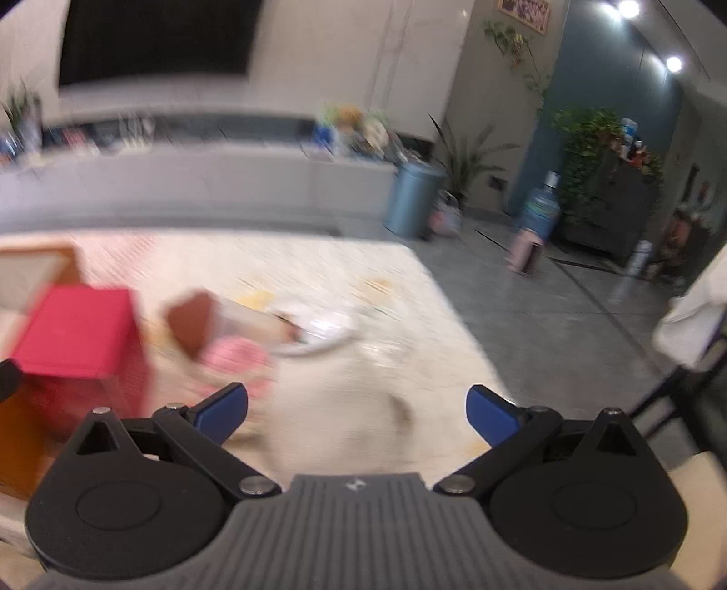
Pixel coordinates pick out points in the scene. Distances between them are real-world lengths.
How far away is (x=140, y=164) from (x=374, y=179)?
1238mm

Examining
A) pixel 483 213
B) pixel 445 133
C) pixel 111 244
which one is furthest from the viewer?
pixel 483 213

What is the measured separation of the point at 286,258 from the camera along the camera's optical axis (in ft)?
1.973

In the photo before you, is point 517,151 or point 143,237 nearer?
point 143,237

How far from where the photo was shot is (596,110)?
185.0 cm

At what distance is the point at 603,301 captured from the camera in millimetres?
1847

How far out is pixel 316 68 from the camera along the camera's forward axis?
1.476 m

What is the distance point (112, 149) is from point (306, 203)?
3.729 ft

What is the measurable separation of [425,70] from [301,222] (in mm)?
1148

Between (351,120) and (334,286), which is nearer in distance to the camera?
(334,286)

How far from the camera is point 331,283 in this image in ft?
1.866

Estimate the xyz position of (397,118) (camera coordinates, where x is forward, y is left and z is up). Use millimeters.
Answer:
(1756, -225, 1085)

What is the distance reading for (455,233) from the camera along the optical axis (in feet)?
6.448

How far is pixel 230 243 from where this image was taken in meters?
0.601

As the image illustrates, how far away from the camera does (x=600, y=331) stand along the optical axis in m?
1.522

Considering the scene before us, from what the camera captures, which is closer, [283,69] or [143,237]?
[143,237]

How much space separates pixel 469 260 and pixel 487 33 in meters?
1.465

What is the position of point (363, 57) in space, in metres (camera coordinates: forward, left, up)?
(1.484, -0.026, 1.343)

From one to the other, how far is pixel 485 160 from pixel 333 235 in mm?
1257

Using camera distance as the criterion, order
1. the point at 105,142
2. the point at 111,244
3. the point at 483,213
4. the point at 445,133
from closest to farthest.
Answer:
the point at 111,244
the point at 105,142
the point at 445,133
the point at 483,213

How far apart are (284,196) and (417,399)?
4.915ft

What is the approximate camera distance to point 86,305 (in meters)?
0.248

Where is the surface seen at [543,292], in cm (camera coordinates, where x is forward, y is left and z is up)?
(168.6, -102.0, 7.5)
